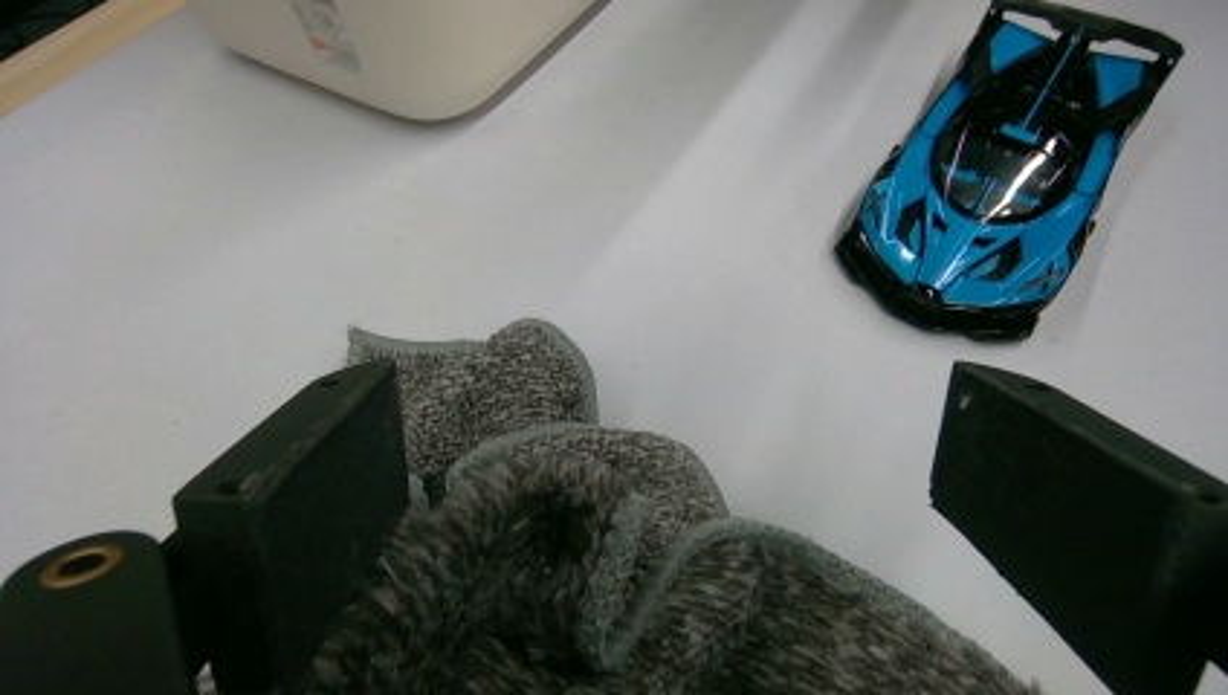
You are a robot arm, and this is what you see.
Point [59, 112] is 0.0 centimetres above the table.
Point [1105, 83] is 2.9 centimetres above the table.
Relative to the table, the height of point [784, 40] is 0.0 centimetres.
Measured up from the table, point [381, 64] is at 3.2 centimetres.
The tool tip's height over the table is 8.0 centimetres.
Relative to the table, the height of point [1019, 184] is 2.6 centimetres.
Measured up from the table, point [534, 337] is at 3.1 centimetres.
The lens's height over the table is 18.1 centimetres.
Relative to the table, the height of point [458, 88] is 2.1 centimetres.
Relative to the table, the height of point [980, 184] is 2.5 centimetres.
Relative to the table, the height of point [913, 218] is 2.1 centimetres.
